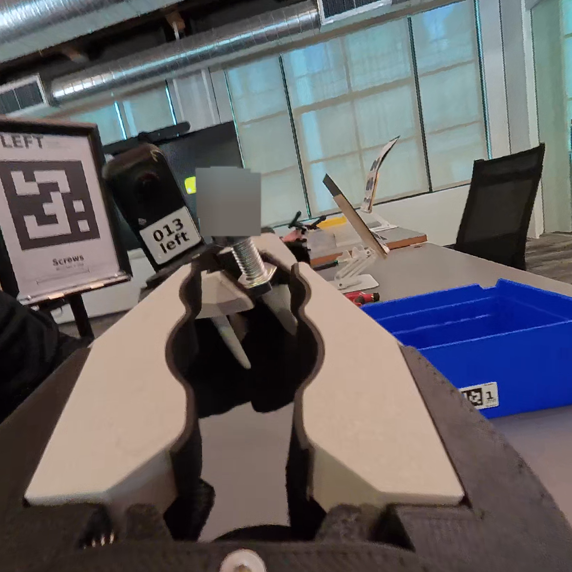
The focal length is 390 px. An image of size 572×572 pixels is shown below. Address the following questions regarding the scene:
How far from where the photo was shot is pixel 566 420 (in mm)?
434

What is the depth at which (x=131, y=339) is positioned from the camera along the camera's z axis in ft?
0.298

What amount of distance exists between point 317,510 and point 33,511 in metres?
0.325

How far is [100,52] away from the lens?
14.536 ft

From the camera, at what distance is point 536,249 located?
438.3 cm

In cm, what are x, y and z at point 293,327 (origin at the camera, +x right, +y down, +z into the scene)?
(0.3, 2.5, 22.6)

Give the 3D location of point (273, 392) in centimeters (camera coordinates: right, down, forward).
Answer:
(-1.0, 7.2, 25.7)

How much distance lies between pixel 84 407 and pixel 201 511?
34.1cm

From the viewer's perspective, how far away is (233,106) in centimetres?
503.3

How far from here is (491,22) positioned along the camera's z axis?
4.798 meters

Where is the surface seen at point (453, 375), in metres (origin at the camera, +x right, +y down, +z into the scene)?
(0.176, 0.098, 0.436)

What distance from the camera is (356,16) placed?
4100 mm

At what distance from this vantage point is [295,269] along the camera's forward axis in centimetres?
13.0

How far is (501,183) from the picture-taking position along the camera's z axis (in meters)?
1.652
